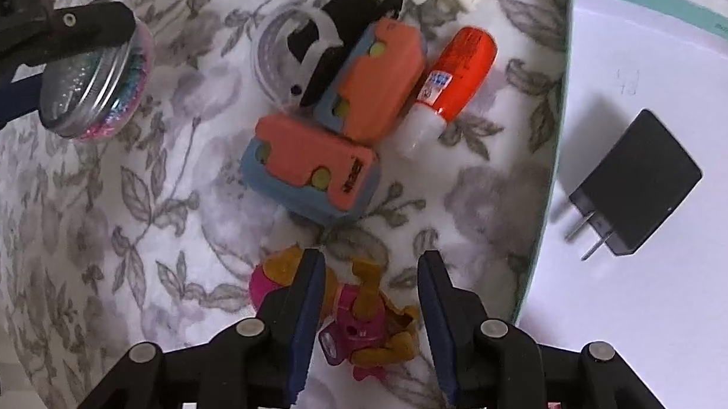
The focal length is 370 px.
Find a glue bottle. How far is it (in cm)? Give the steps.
Location: (451, 82)
Edge pixels: (424, 80), (464, 107)
Size in the image = √((464 − 424)² + (107 − 80)²) = 48 px
Actual size ≈ 2.3 cm
Depth = focal length × actual size ÷ size in the image = 370 × 2.3 ÷ 48 = 17.7 cm
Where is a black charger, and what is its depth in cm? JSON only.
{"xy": [642, 181], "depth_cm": 11.8}
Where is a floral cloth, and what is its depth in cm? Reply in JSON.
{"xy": [132, 237], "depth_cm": 21.8}
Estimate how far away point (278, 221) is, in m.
0.19
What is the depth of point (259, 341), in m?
0.07
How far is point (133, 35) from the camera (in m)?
0.12
